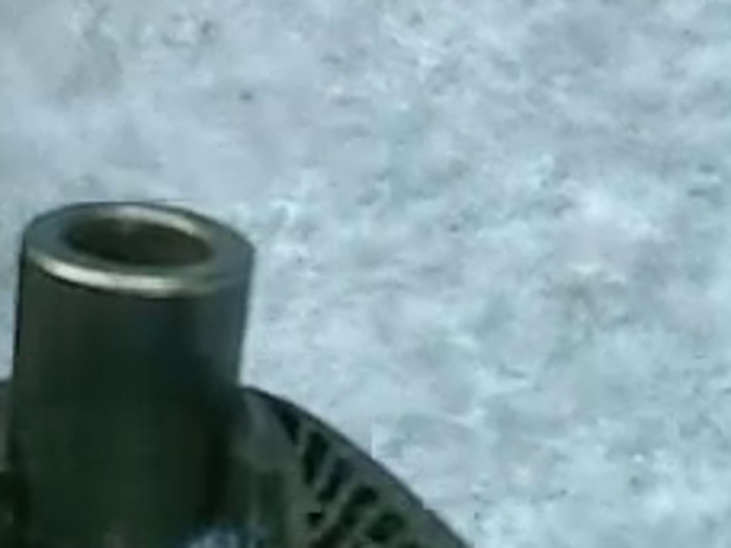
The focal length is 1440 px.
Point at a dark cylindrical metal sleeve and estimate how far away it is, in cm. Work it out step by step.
Location: (136, 293)
Edge pixels: (10, 434), (224, 449)
Size in pixels = sqrt((224 - 10)**2 + (449 - 434)**2) = 215 px
Actual size ~ 1.7 cm
Depth = focal length * actual size / size in pixels = 1440 * 1.7 / 215 = 11.4 cm
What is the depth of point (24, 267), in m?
0.109
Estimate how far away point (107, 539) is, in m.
0.109
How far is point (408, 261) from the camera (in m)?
0.160
